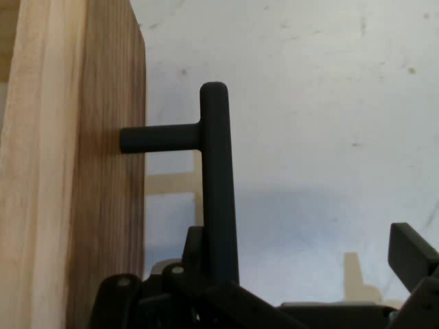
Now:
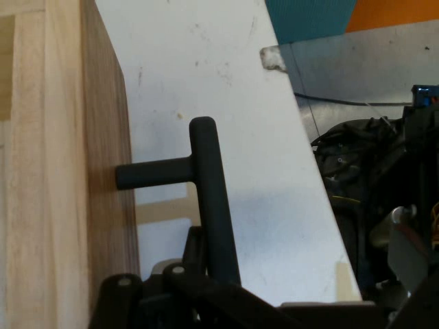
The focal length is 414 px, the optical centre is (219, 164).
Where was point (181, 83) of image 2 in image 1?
[408, 37]
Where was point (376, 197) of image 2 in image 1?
out of view
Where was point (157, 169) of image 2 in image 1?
moved
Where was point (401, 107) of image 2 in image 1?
out of view
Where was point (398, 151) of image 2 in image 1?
out of view
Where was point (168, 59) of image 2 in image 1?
[391, 11]
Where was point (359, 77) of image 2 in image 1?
out of view
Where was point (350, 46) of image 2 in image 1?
out of view
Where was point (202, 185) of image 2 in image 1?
moved
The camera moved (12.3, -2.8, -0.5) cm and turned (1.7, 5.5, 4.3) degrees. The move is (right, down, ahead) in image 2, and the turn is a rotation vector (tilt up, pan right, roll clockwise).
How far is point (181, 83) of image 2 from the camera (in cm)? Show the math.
In image 1: (408, 37)
Lens distortion: small
Without the rotation = (408, 37) rotated by (-1.7, -5.5, -4.3) degrees = (351, 43)
Parallax in x = 351 - 181 = 170 px
Pixels from centre = 351 - 219 = 132 px
Depth = (focal length * move right - pixels from centre * move ahead) / parallax = (414 * 12.3 - 132 * (-0.5)) / 170 = (5092.2 - (-66)) / 170 = 5158.2 / 170 = 30.3 cm
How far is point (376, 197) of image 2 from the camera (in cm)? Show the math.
In image 1: out of view, so can't triangulate
Estimated depth ~ 65.4 cm
